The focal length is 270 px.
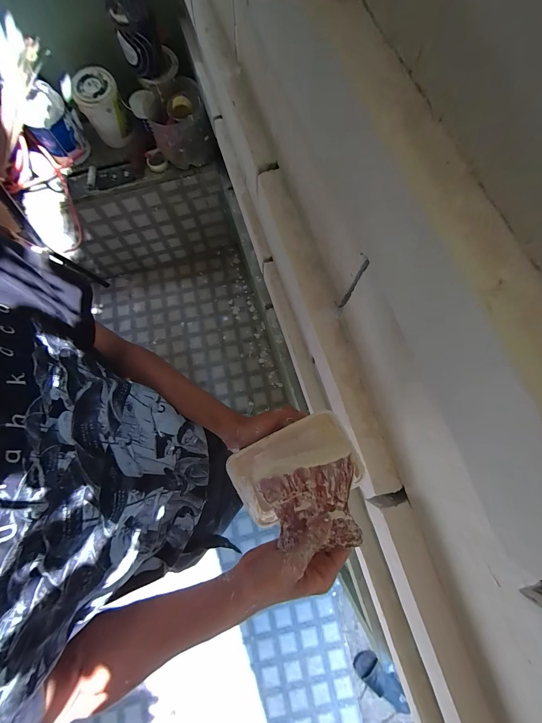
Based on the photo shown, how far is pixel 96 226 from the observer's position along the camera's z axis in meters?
1.31

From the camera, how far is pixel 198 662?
1258mm

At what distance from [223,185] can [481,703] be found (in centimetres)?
161.9

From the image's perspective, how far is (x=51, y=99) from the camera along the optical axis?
102.4cm

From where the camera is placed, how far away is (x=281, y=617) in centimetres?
128.4

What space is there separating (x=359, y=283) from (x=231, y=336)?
133.4cm

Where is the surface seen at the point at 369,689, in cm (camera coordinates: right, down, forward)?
(44.2, 146.8, 121.9)

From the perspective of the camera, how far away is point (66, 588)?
215mm

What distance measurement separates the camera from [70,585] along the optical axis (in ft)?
0.72

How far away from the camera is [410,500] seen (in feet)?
1.19

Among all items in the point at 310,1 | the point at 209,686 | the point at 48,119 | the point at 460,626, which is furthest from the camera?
the point at 209,686

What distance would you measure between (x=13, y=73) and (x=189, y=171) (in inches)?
25.48

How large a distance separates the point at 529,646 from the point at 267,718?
1.65 meters

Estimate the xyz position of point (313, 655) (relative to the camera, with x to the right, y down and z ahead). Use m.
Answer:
(0.194, 1.345, 1.246)

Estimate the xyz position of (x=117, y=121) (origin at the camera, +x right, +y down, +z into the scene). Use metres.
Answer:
(-0.621, -0.967, 1.099)

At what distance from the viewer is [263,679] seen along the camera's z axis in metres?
1.22

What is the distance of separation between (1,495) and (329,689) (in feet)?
5.77

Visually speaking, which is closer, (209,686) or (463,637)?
(463,637)

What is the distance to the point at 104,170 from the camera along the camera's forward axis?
3.888 ft

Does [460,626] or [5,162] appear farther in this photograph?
[5,162]

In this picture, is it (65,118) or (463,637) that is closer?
(463,637)

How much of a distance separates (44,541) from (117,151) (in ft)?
5.17

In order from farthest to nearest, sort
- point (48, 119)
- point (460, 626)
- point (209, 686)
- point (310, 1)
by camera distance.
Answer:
point (209, 686) → point (48, 119) → point (460, 626) → point (310, 1)
